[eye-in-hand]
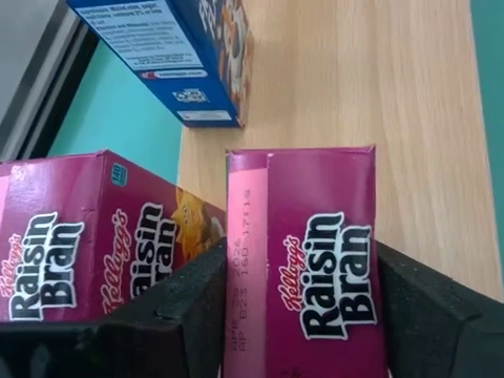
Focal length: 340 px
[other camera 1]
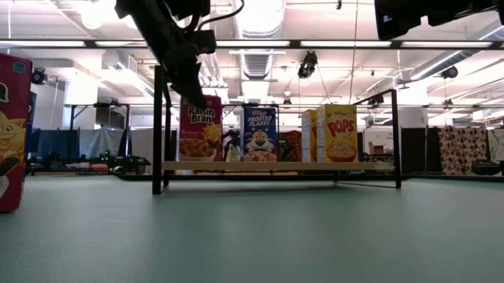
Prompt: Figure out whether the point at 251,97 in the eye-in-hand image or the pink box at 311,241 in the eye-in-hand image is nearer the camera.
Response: the pink box at 311,241 in the eye-in-hand image

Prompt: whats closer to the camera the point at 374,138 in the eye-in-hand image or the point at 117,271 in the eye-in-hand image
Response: the point at 117,271 in the eye-in-hand image

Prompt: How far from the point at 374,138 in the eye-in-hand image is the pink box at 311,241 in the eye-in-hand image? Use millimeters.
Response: roughly 148 mm

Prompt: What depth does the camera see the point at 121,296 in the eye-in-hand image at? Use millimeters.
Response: roughly 111 mm

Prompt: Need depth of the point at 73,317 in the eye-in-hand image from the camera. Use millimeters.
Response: roughly 94 mm

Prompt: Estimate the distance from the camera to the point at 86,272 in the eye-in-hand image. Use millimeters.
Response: roughly 98 mm

